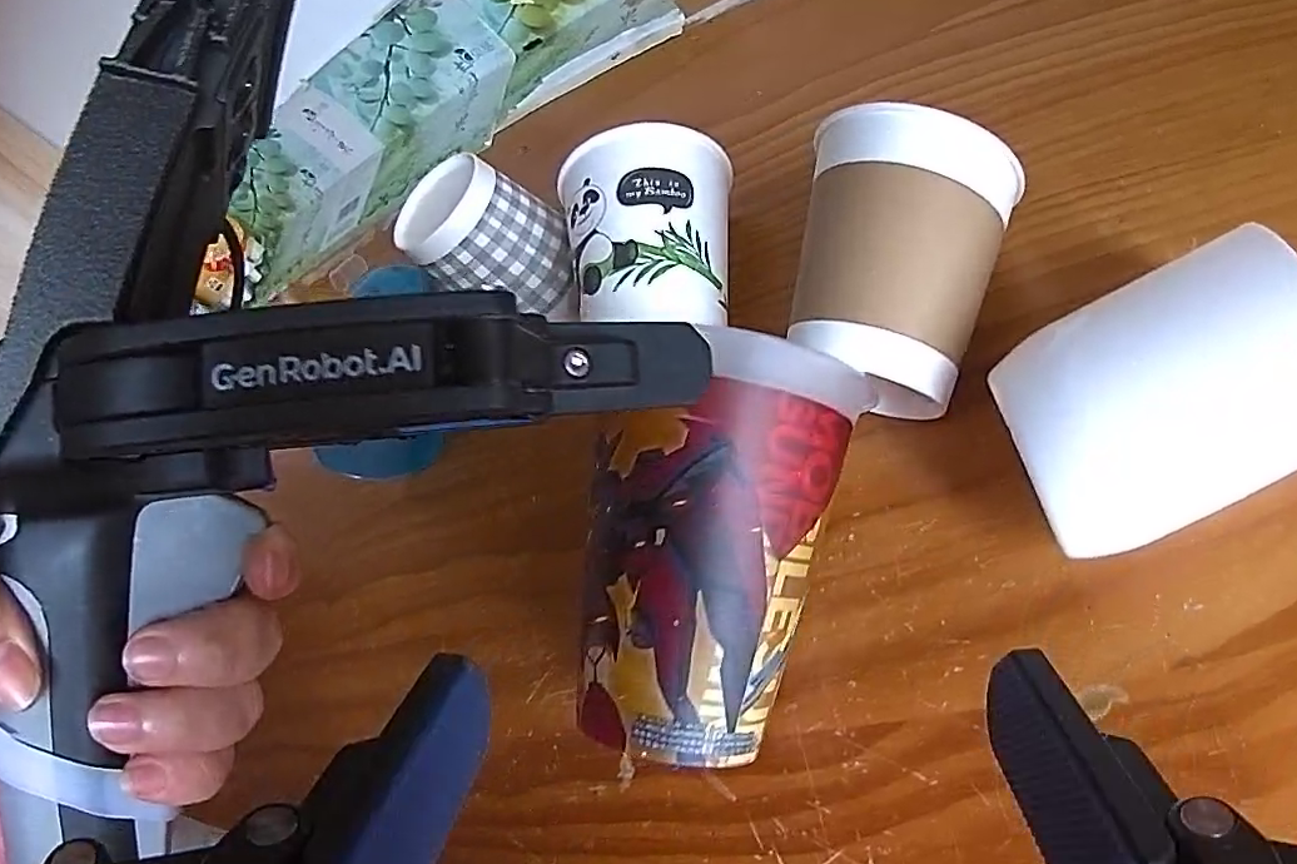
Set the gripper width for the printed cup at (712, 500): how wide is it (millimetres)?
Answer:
61 mm
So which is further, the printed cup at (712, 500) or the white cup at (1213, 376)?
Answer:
I think the printed cup.
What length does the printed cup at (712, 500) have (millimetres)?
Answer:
I'd put the printed cup at (712, 500) at 117 mm.
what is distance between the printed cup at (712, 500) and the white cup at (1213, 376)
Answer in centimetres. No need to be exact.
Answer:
I get 13 cm.
